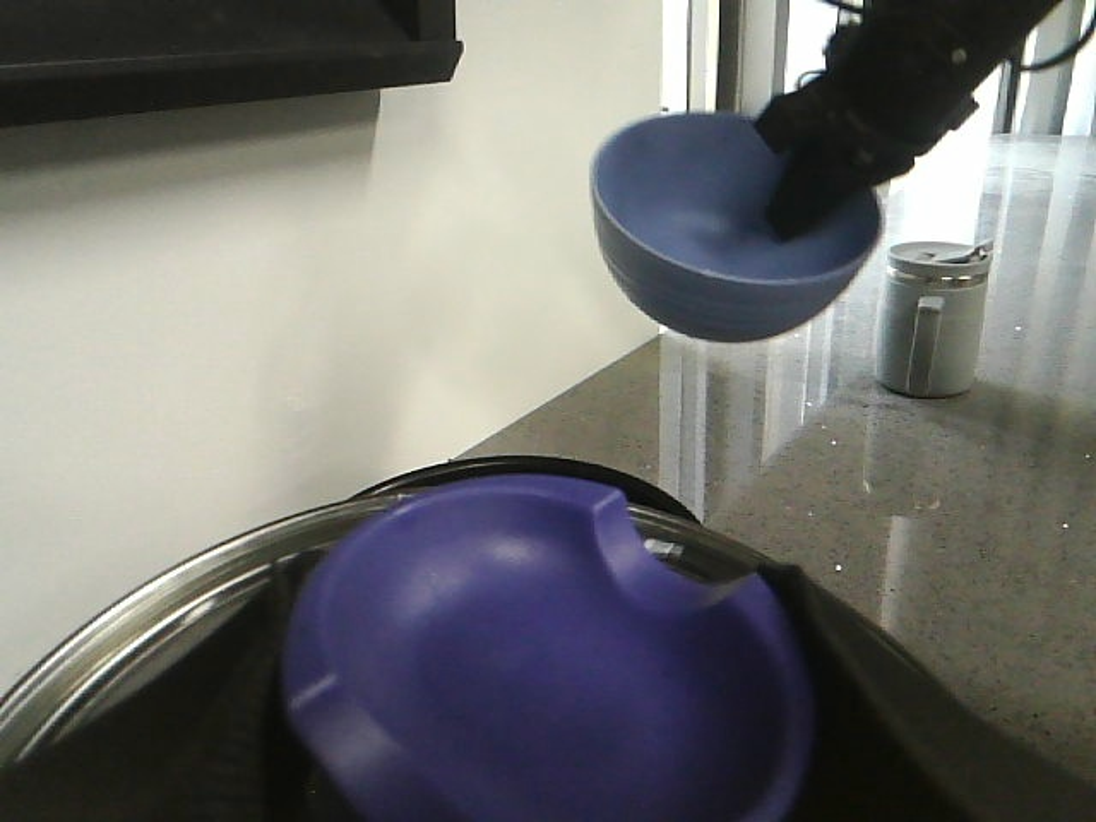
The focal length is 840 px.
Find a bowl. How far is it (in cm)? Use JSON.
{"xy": [682, 184], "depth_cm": 47.5}
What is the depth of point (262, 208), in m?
0.503
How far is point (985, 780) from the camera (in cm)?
6.3
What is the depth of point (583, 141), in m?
0.753
